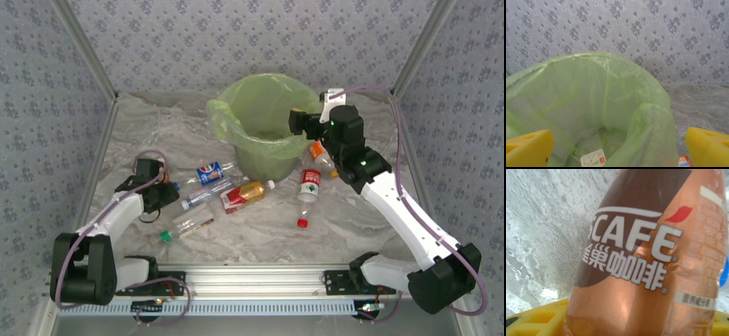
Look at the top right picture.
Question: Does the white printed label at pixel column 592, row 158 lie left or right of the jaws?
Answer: Left

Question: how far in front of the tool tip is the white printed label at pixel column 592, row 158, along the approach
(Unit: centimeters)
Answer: 15.4 centimeters

